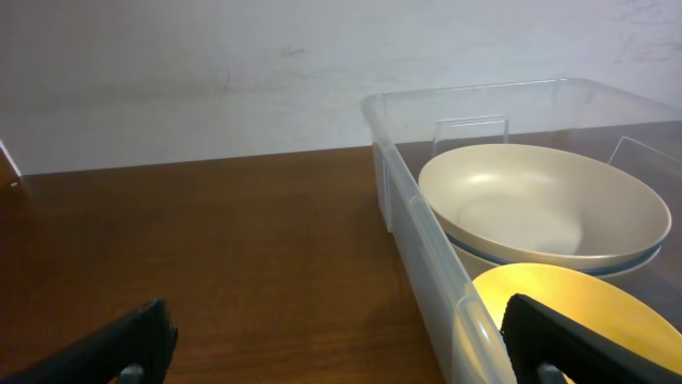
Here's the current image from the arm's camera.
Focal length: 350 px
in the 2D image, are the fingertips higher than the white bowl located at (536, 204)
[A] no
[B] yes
A
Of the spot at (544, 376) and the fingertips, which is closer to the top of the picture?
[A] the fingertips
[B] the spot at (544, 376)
A
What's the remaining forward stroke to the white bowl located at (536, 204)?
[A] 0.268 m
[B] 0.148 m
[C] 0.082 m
A
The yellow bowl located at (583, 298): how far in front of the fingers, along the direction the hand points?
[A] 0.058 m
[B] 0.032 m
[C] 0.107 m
C
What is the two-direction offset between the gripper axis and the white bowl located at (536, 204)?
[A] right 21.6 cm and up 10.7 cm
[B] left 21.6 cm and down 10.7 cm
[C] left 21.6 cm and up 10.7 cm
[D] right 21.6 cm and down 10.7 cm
D
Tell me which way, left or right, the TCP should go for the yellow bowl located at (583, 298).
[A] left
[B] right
B
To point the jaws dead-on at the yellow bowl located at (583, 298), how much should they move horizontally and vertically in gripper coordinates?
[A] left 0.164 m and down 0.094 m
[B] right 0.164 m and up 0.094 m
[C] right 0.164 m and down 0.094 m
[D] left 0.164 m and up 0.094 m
C
